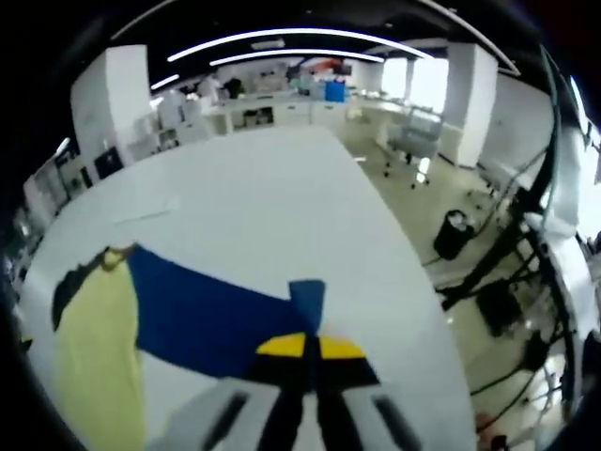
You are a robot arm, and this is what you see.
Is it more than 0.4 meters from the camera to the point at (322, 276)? Nope.
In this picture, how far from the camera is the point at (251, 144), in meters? Maybe 0.627 meters.
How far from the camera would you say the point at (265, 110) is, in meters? The depth is 3.909 meters.
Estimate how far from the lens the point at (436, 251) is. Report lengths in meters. Roughly 1.288 meters.
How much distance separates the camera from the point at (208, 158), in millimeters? Roughly 567 millimeters from the viewpoint.
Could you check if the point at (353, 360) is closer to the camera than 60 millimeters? Nope.
